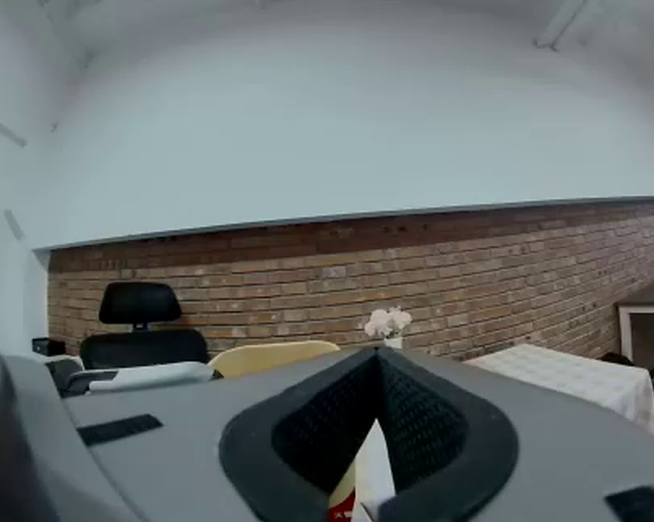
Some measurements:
Tell me how far into the scene the spot at pixel x=158, y=219 sits, measured from the camera.
Answer:
About 110.9 centimeters
Could you tell me how far apart the spot at pixel x=335, y=265 and the spot at pixel x=286, y=222 really are?
Answer:
About 29.3 centimeters
From this vantage point, how far off is the spot at pixel x=286, y=222?
Answer:
About 107.5 centimeters
